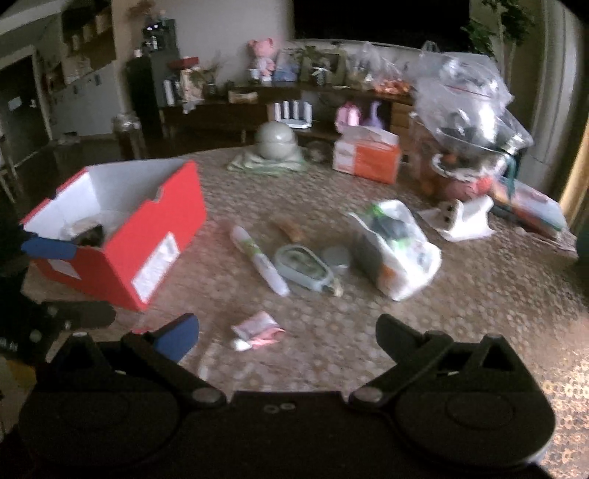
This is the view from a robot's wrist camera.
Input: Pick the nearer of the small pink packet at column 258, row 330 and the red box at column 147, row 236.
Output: The small pink packet sits closer.
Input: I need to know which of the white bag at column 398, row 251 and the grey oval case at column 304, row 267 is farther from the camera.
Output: I'd go with the grey oval case.
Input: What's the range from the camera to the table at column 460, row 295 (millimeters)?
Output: Looks like 308 millimeters.
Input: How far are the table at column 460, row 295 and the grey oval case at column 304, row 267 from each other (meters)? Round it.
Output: That's roughly 0.21 meters.
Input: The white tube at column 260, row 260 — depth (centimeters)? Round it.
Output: Its depth is about 35 centimeters.
